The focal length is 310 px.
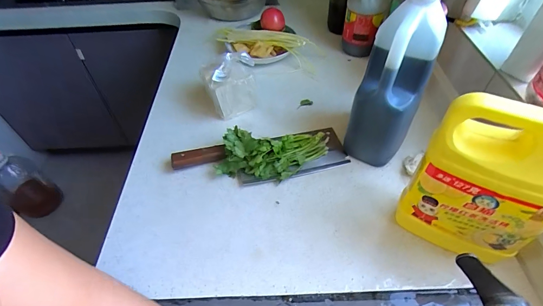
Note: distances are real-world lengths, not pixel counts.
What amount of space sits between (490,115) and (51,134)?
1.861 metres

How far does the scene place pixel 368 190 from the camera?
1.631 ft

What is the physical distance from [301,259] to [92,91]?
4.595ft

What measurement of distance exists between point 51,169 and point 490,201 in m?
2.053

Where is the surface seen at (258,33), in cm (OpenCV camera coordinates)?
(-3.4, -32.1, 82.5)

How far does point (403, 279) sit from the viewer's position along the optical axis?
0.404 metres

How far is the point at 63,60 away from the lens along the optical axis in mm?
1385

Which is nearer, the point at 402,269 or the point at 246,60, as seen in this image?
the point at 402,269

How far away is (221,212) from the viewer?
1.581 feet

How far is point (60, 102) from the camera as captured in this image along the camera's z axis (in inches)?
58.46

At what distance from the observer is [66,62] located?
1.381m

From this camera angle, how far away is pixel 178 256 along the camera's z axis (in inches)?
17.36

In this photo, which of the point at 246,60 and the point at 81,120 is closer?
the point at 246,60

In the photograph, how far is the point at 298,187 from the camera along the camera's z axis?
19.71 inches

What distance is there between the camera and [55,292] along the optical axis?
25.9 centimetres

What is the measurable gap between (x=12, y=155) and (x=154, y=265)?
1648mm

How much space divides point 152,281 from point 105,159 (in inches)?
63.90

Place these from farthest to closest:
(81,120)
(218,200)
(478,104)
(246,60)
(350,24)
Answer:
(81,120), (350,24), (246,60), (218,200), (478,104)

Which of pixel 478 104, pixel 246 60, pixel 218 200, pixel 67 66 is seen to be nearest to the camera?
pixel 478 104

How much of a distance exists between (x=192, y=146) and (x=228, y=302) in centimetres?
28.8

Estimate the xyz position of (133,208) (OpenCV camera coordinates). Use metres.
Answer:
(-0.225, 0.090, 0.497)

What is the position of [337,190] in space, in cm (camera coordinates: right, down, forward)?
(10.7, 6.0, 49.5)

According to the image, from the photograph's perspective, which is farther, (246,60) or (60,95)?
(60,95)
